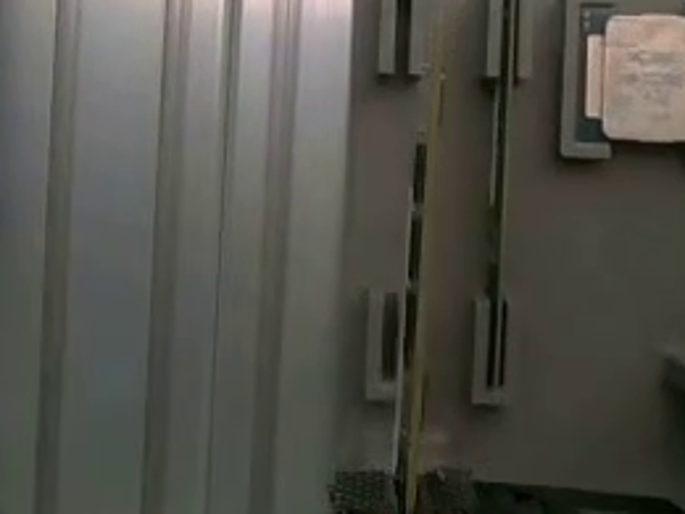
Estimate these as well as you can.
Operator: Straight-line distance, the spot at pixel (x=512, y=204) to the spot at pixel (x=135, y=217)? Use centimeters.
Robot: ~13.6 centimetres.
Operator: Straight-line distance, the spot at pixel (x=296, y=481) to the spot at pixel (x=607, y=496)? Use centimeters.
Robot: ~11.1 centimetres.
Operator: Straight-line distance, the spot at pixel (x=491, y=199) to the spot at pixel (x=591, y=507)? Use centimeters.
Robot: ~10.6 centimetres.
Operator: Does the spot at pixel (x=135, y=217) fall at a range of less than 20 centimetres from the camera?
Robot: No.
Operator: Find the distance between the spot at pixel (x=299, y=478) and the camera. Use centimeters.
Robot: ~38.7 centimetres.
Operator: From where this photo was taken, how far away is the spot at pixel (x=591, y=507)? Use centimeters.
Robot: ~33.9 centimetres.
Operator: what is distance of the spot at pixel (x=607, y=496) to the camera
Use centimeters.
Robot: ~34.9 centimetres.
